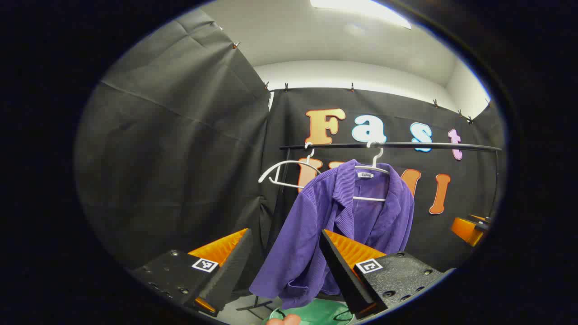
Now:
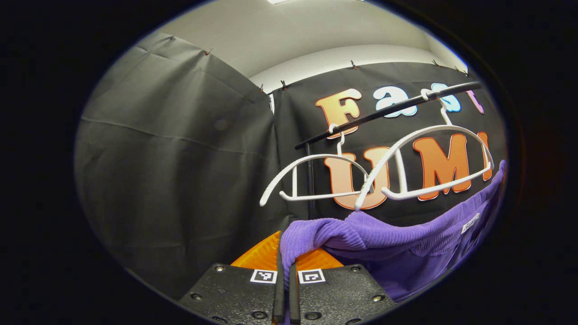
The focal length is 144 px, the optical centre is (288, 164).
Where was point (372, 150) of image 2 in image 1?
[335, 163]
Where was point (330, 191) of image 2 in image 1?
[297, 183]
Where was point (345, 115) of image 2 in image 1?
[325, 130]
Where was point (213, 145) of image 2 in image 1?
[219, 130]
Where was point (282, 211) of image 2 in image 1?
[257, 192]
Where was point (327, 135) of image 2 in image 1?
[303, 148]
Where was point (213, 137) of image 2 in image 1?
[221, 124]
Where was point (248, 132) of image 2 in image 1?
[246, 124]
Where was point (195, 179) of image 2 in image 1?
[201, 155]
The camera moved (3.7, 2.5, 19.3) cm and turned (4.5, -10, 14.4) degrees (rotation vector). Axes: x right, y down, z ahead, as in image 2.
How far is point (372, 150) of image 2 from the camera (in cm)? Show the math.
Same point in image 1: (335, 163)
Lens distortion: too large to triangulate
Depth by eye: about 55.6 cm
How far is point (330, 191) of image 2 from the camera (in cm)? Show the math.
Same point in image 1: (297, 183)
Lens distortion: small
With the camera's turn undone = (297, 183) rotated by (-4.5, 10, -14.4) degrees = (329, 189)
Shift in y = 189 - 191 = -2 px, too small to triangulate
Depth by eye: about 66.9 cm
